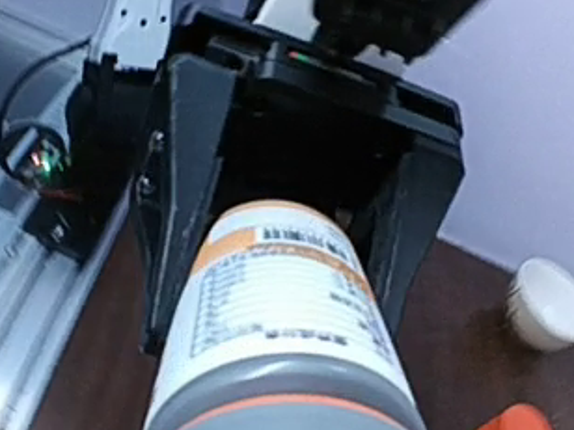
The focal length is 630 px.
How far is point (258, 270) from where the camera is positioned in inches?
4.93

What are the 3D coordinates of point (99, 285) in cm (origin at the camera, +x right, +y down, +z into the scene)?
(-16.2, 6.2, 53.0)

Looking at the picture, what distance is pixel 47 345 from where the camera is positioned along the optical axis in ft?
1.535

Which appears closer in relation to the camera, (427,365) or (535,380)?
(427,365)

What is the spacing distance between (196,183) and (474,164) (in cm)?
67.6

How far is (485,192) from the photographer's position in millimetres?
807

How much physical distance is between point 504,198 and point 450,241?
0.324 ft

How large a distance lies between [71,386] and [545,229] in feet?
2.156

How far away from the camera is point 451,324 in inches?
27.47

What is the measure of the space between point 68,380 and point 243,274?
1.265ft

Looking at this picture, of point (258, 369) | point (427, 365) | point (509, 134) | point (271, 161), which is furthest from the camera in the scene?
point (509, 134)

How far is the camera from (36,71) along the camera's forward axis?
675mm

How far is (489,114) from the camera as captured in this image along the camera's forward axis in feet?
2.414

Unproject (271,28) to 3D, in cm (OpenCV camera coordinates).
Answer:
(-0.5, -6.0, 19.7)

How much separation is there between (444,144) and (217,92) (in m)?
0.073

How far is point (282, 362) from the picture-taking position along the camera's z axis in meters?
0.095

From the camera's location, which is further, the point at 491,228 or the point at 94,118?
the point at 491,228

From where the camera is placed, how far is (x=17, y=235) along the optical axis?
0.523m

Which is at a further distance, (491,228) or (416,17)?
(491,228)

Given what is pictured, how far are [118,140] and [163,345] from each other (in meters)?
0.415

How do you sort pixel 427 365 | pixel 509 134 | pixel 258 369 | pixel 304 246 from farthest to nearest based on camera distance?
pixel 509 134, pixel 427 365, pixel 304 246, pixel 258 369

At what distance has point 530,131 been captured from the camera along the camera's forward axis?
0.742m

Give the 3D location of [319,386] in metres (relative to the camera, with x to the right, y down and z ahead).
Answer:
(0.005, 0.025, 0.091)
